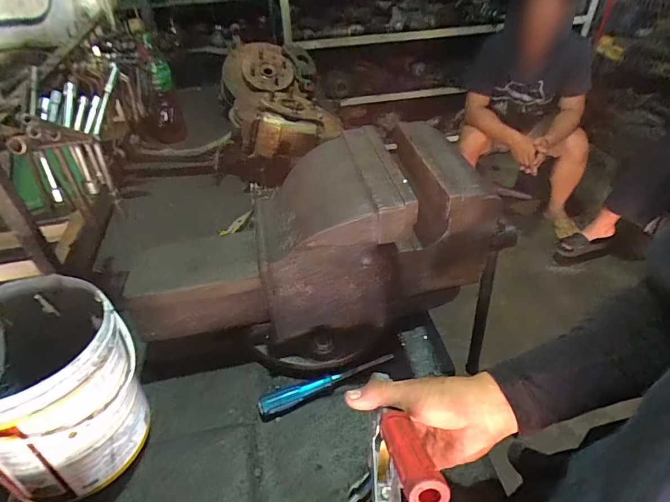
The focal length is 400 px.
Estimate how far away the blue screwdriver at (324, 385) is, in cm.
56.8
